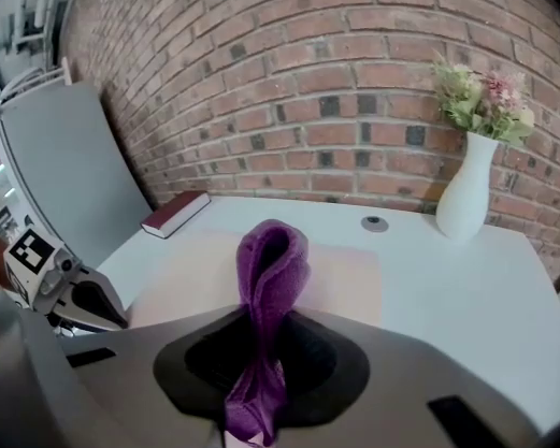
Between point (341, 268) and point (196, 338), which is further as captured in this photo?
point (341, 268)

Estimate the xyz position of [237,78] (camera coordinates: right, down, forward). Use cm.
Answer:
(-10.0, -36.7, 31.5)

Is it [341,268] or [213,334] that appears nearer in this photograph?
[213,334]

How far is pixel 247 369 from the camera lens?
88 mm

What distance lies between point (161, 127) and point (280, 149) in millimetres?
511

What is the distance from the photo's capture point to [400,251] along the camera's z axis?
268 millimetres

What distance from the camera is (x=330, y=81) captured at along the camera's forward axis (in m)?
0.27

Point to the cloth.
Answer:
(270, 255)

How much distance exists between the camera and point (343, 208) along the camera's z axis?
40.2 cm

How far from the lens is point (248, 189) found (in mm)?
533

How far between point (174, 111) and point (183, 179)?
29.8cm

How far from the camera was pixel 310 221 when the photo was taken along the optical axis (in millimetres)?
384

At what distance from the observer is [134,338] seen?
0.04 metres

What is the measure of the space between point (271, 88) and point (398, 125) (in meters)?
0.29

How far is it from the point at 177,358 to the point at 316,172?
0.43 meters

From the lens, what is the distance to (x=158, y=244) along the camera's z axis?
408mm

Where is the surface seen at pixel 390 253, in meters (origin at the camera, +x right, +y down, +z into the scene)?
(0.206, 0.053, 0.271)

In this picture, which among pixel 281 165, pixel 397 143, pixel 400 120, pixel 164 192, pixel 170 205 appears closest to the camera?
pixel 400 120
